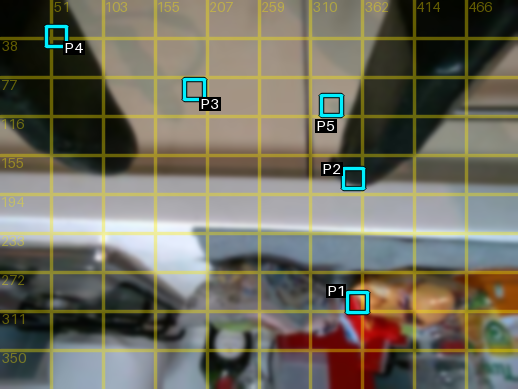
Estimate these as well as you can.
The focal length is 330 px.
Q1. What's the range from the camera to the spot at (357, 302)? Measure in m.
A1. about 0.249 metres

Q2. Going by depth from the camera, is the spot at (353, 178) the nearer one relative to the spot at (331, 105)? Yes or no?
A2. yes

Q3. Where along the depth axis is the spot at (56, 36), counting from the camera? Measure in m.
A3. about 0.070 metres

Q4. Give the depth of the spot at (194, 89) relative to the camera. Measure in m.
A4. about 0.273 metres

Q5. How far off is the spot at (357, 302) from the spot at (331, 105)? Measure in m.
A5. about 0.155 metres

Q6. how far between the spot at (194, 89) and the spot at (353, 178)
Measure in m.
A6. about 0.215 metres

